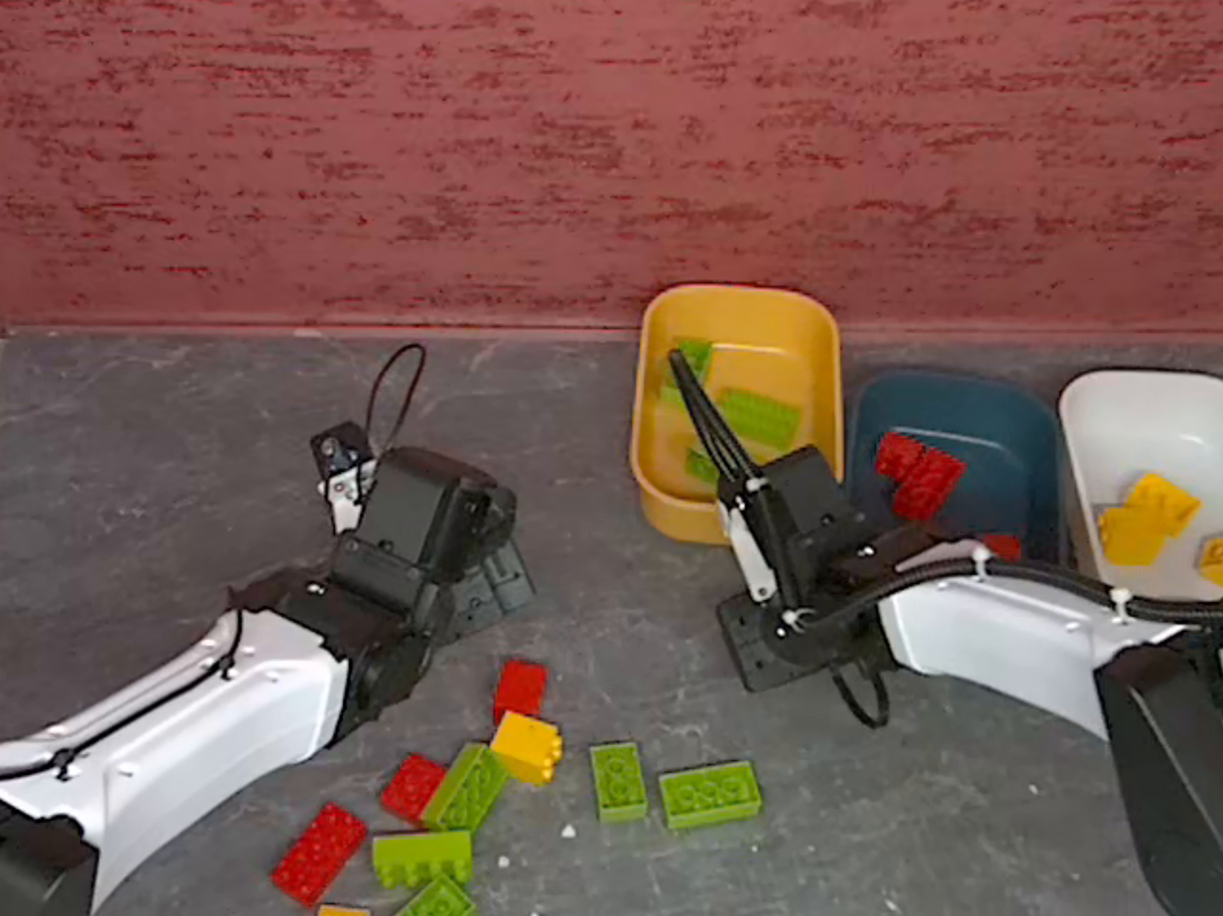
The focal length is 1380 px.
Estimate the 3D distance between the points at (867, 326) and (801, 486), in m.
0.48
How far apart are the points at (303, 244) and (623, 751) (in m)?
0.53
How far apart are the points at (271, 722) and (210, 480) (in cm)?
57.4
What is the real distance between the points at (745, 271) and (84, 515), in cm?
59.6
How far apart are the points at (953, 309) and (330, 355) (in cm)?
56.2
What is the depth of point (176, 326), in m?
1.27
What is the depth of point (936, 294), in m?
1.24
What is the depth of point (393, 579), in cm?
70.8
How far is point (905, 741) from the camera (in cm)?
98.9
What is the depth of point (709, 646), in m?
1.04
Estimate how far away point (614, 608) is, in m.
1.06
